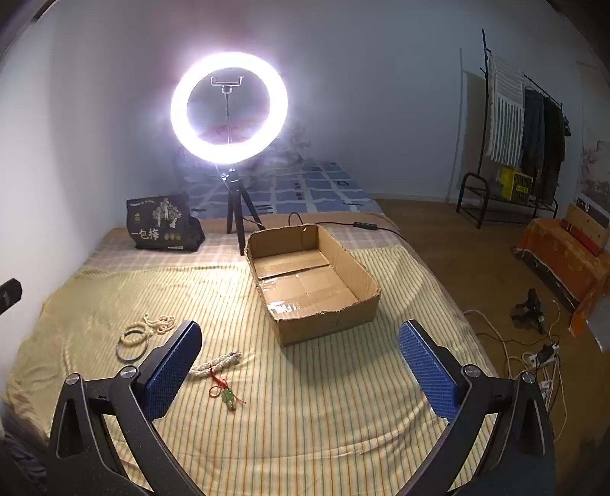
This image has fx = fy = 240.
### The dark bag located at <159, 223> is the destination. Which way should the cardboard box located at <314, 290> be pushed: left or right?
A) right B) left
B

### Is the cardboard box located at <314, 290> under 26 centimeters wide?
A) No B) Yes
B

